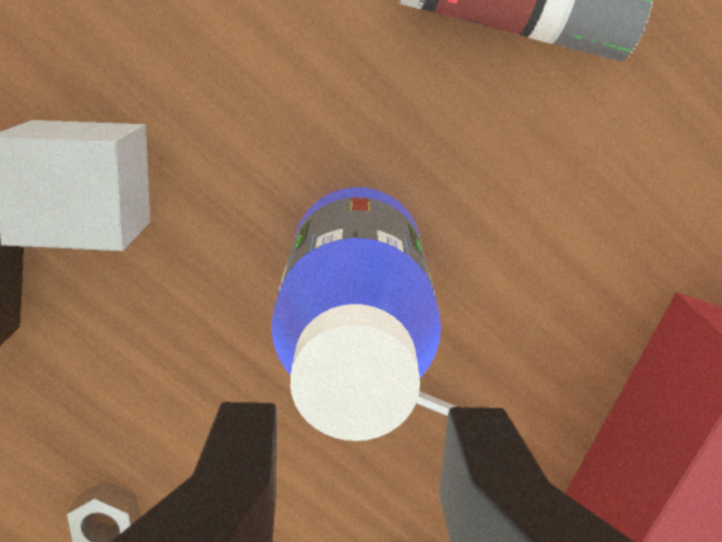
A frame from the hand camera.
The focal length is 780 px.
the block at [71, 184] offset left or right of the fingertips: Left: 83mm
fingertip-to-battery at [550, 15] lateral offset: Right: 59mm
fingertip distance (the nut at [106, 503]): 203mm
